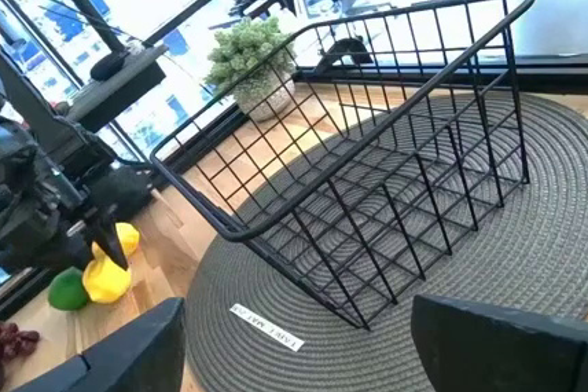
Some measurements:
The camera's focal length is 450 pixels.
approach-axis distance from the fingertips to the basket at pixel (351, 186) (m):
0.331
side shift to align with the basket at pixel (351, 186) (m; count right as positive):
0.079
